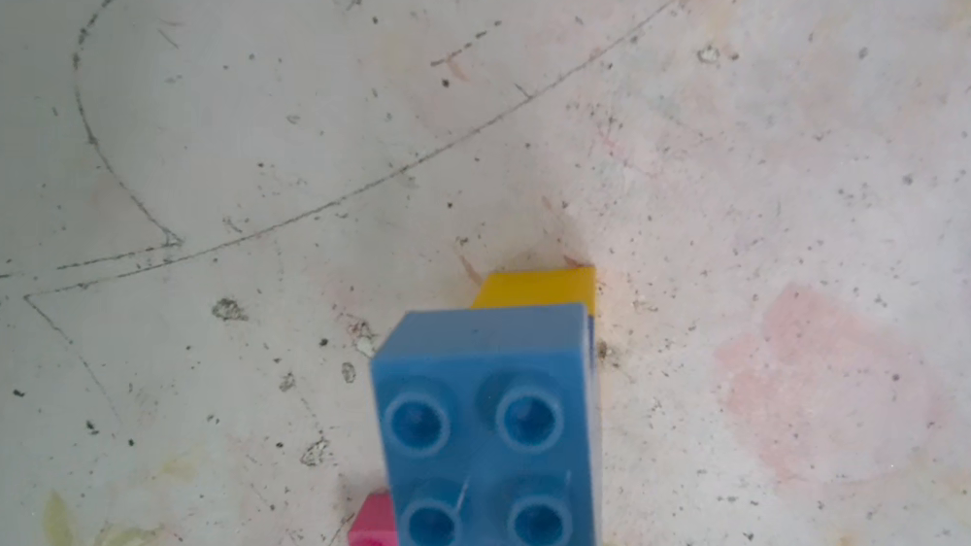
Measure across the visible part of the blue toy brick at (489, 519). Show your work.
Real size: about 3.0 cm
Endpoints: (394, 523), (596, 515)
Apparent size = sqrt((596 - 394)^2 + (523 - 515)^2) = 202 px
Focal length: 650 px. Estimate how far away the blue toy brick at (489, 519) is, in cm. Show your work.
Distance from the camera = focal length * real size / apparent size = 650 * 3.0 / 202 = 9.7 cm
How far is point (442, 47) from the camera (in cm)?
17.4
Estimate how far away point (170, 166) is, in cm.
18.9
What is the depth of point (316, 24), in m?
0.175
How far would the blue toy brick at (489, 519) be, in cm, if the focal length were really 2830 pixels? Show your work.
Distance from the camera = focal length * real size / apparent size = 2830 * 3.0 / 202 = 42.0 cm
